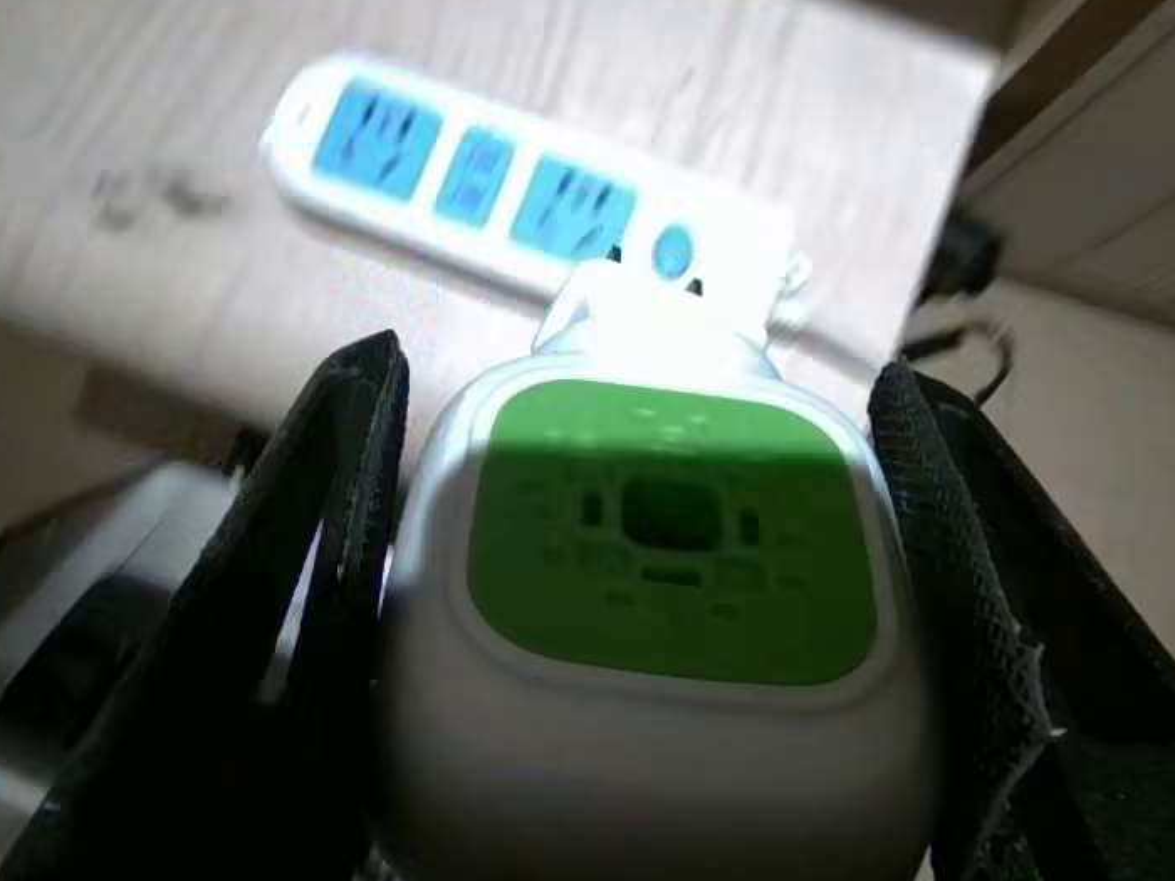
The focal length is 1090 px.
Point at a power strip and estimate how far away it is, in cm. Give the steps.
Location: (511, 180)
Edges: (273, 117), (781, 293)
Apparent size = √((781 - 273)² + (293 - 117)²) = 538 px
Real size ≈ 17.2 cm
Depth = focal length × real size / apparent size = 1090 × 17.2 / 538 = 34.8 cm
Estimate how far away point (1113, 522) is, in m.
1.099
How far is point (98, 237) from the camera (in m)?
0.371
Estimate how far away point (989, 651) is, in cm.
8.2
